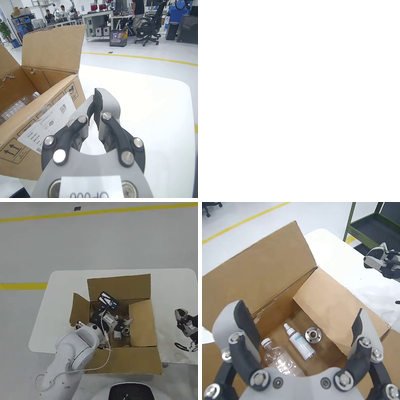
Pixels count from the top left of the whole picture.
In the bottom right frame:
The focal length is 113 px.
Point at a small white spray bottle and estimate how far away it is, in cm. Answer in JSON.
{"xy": [299, 342], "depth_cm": 35.3}
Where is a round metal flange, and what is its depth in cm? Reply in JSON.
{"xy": [313, 335], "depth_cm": 37.9}
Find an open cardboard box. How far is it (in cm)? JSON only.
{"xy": [257, 272], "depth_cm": 24.1}
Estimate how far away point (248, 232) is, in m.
1.629
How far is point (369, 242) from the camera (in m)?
0.797
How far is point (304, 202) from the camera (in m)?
1.900
